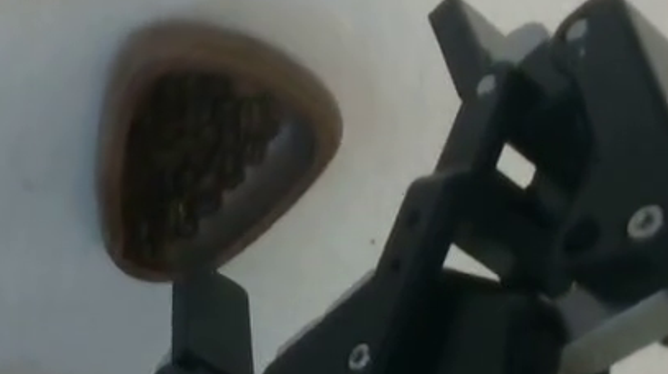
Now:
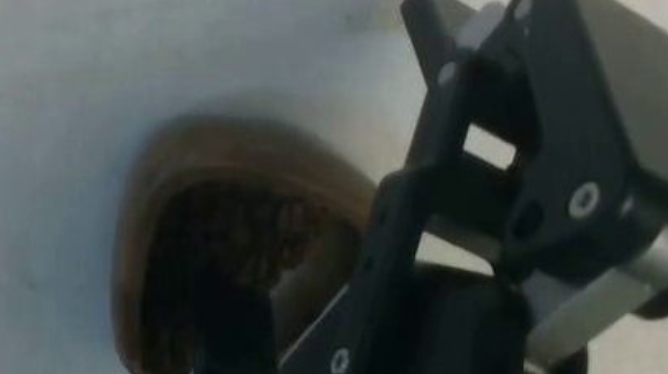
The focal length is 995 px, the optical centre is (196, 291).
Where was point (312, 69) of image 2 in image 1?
out of view
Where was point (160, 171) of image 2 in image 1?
[136, 66]
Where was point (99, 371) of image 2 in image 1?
[89, 270]
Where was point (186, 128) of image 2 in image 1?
[159, 33]
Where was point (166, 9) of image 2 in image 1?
out of view
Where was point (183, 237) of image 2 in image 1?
[159, 133]
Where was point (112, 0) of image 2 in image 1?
out of view
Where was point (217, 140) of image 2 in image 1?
[185, 39]
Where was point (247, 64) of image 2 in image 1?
out of view
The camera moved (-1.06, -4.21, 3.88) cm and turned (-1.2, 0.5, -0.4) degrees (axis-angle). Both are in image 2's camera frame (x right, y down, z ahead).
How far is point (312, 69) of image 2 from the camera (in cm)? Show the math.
Same point in image 1: out of view, so can't triangulate
Estimated depth ≈ 25.7 cm
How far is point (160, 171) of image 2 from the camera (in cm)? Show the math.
Same point in image 1: (136, 66)
Lens distortion: small
With the camera's turn undone = (136, 66) rotated by (1.2, -0.5, 0.4) degrees = (129, 43)
Parallax in y = 43 - 171 = -128 px
Pixels from centre = 43 - 291 = -248 px
Depth = (focal length · move down - pixels from centre · move ahead) / parallax = (995 · (-4.21) - (-248) · 3.88) / (-128) = (-4188.95 - (-962.24)) / (-128) = -3226.71 / (-128) = 25.2 cm
